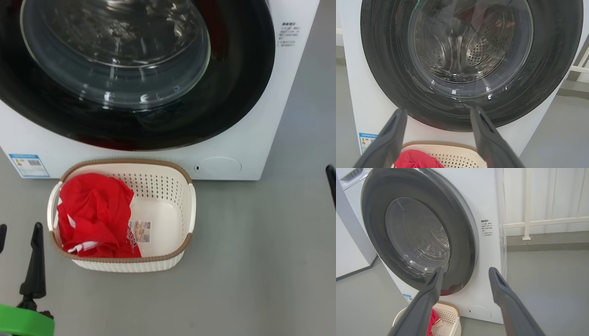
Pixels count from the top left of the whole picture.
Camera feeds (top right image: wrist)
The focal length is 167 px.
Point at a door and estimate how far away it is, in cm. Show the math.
Position in the image: (387, 50)
Edge pixels: (363, 49), (576, 49)
Apparent size = 576 - 363 = 213 px
Actual size ~ 44.9 cm
Distance from the camera = focal length * actual size / apparent size = 167 * 44.9 / 213 = 35.2 cm
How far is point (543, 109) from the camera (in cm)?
48.4
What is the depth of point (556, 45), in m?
0.345
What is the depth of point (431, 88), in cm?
43.0
